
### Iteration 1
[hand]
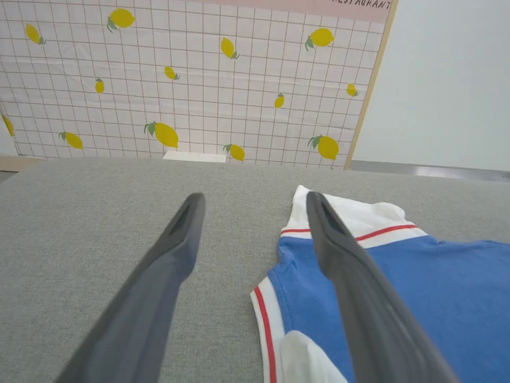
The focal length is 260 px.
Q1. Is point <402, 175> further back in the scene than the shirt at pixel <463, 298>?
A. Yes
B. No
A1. A


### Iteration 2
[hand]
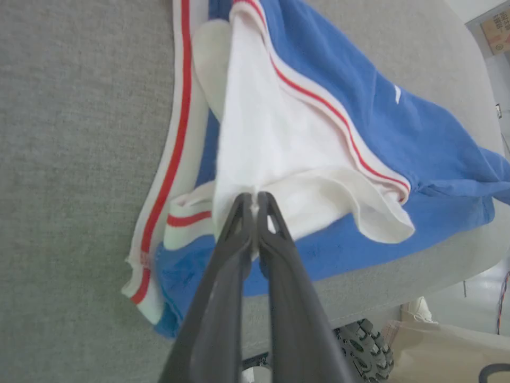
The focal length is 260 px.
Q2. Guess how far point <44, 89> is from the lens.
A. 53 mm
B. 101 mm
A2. B

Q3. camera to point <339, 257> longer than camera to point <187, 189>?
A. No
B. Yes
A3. B

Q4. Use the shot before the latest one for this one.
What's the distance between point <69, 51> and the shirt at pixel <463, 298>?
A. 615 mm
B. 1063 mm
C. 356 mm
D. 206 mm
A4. B

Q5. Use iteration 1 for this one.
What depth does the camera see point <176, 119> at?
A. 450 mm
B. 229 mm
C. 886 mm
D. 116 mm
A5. C

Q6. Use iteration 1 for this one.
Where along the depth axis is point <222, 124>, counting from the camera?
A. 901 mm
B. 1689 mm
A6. A

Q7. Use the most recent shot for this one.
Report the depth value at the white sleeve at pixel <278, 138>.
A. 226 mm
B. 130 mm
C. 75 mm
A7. B

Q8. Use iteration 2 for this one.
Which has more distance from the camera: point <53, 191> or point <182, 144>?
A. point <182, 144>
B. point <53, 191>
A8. A

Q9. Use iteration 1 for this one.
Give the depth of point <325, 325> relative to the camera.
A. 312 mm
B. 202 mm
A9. B

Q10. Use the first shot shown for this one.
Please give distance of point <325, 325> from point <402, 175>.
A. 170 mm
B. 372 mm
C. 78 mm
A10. B

